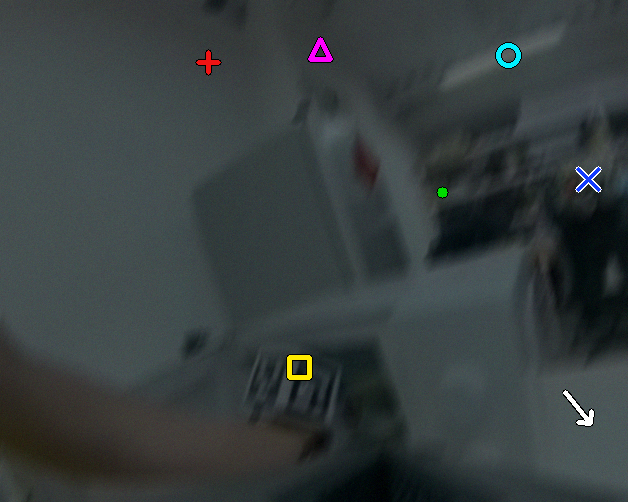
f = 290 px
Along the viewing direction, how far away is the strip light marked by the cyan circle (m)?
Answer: I'd say 2.06 meters.
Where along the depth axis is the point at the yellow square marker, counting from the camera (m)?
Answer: 0.32 meters, roughly.
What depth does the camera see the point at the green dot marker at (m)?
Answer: Around 3.19 meters.
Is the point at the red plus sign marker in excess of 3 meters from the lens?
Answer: No.
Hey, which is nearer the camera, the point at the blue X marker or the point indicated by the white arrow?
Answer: It looks like the point indicated by the white arrow is nearer.
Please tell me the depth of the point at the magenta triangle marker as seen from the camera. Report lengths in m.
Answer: Estimated at 1.91 meters.
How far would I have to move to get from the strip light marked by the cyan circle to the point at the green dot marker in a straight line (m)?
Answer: Somewhere around 1.60 meters.
